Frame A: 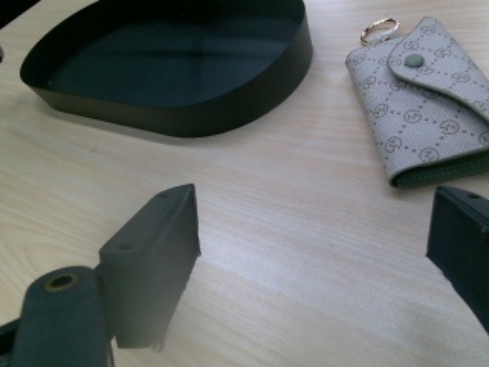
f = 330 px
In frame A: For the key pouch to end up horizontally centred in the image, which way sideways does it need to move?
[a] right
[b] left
b
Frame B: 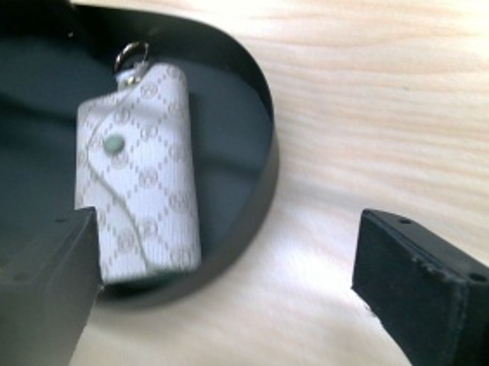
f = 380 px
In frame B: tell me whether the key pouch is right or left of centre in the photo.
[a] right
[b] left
b
